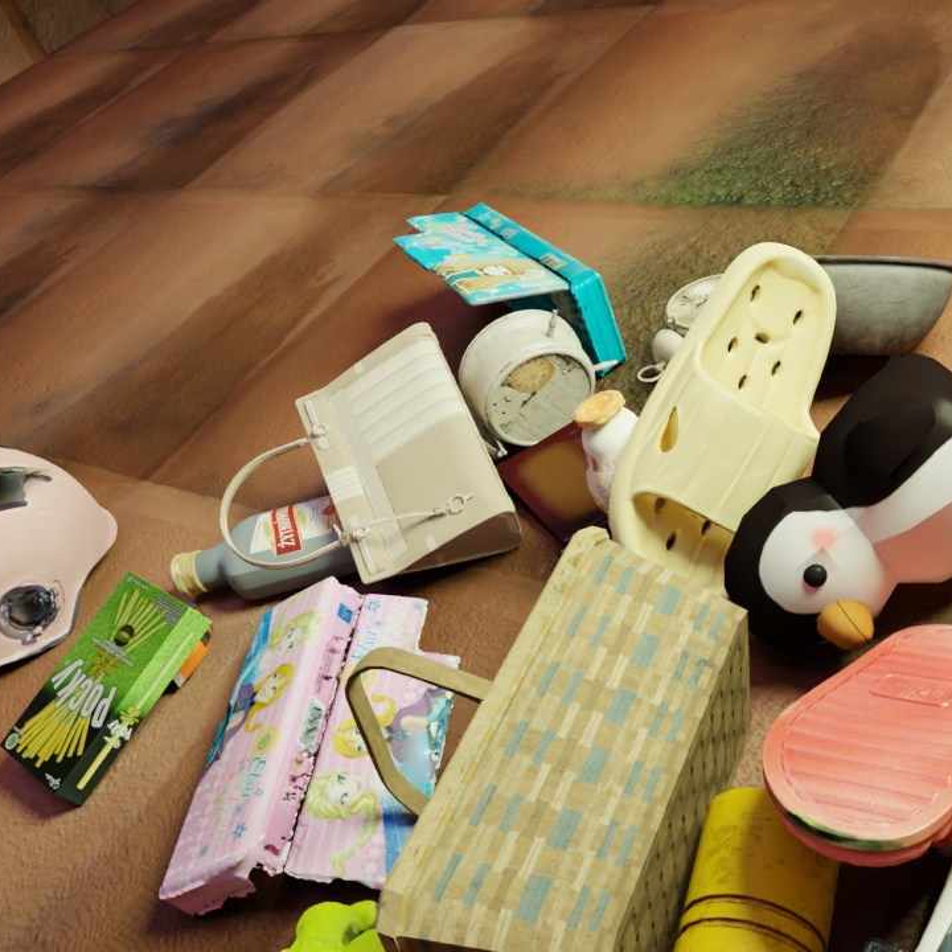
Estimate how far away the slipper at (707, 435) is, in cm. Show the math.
Edges: (816, 259), (662, 567)
Actual span across the view ≈ 22.1 cm
Span in pixels = √((816 - 662)² + (567 - 259)²) = 344 px
Focal length ≈ 1210 px
Distance from the camera = focal length · actual span / span in pixels = 1210 · 22.1 / 344 = 77.7 cm
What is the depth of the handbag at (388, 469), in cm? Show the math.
Edges: (222, 539), (476, 423)
Actual span across the view ≈ 20.5 cm
Span in pixels = √((476 - 222)² + (539 - 423)²) = 279 px
Distance from the camera = focal length · actual span / span in pixels = 1210 · 20.5 / 279 = 88.9 cm
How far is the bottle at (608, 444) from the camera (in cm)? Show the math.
Edges: (621, 393), (590, 496)
Actual span across the view ≈ 7.3 cm
Span in pixels = √((621 - 590)² + (496 - 393)²) = 108 px
Distance from the camera = focal length · actual span / span in pixels = 1210 · 7.3 / 108 = 81.8 cm
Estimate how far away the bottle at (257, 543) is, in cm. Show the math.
Edges: (172, 582), (337, 534)
Actual span across the view ≈ 13.3 cm
Span in pixels = √((337 - 172)² + (582 - 534)²) = 172 px
Distance from the camera = focal length · actual span / span in pixels = 1210 · 13.3 / 172 = 93.6 cm
